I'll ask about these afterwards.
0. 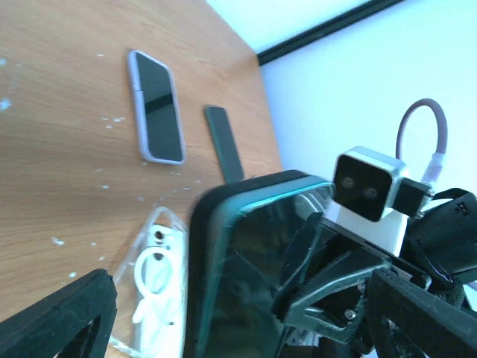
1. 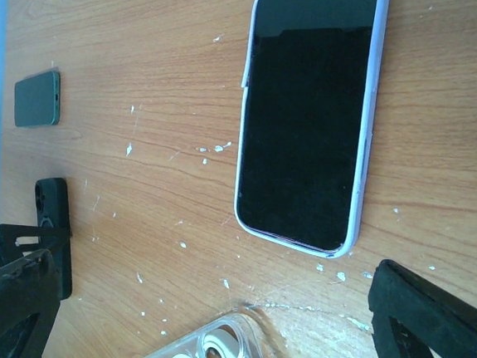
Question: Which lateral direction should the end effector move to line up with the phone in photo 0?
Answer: Left.

